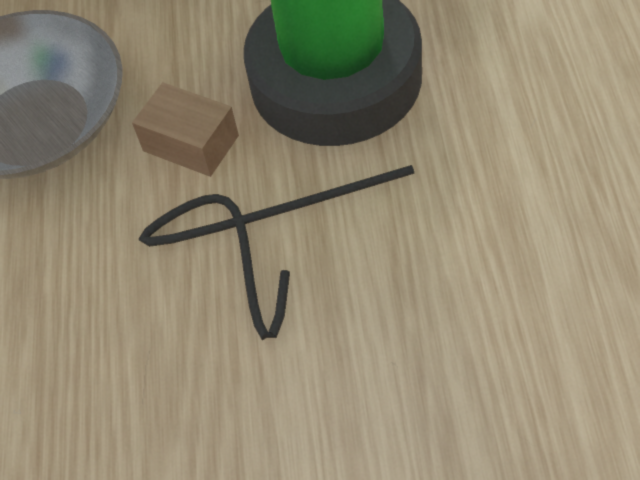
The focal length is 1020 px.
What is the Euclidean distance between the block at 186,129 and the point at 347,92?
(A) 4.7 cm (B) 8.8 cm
B
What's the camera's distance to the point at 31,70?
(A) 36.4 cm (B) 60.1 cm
B
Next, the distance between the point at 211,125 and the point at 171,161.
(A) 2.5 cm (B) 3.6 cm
B
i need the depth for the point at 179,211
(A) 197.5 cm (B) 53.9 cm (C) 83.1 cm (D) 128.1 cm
B
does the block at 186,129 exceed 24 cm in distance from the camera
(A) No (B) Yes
B
